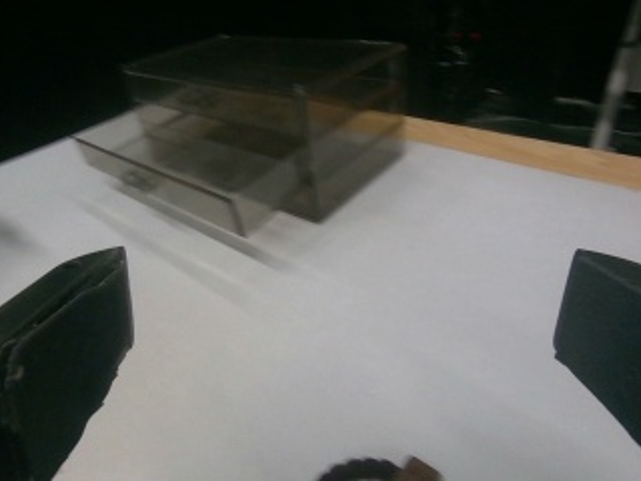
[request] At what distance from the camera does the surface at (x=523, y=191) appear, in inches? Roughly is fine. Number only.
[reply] 14
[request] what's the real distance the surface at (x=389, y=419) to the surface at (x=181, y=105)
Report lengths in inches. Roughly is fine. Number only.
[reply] 12
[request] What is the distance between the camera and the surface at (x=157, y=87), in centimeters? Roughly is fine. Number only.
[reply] 39
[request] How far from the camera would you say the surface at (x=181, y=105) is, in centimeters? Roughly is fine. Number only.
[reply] 38
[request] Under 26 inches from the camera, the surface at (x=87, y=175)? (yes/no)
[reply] yes
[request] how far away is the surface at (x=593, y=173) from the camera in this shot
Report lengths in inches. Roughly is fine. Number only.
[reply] 16
